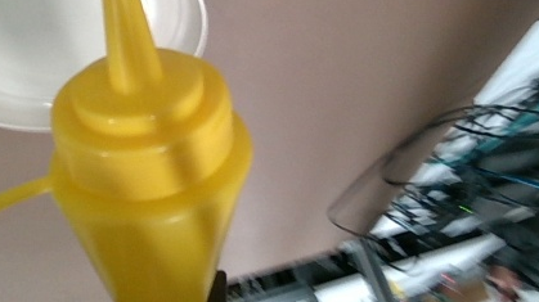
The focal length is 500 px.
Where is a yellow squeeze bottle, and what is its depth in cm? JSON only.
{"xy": [152, 161], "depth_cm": 9.6}
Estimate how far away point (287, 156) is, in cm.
71.0
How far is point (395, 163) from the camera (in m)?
0.881
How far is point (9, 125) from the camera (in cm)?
39.9
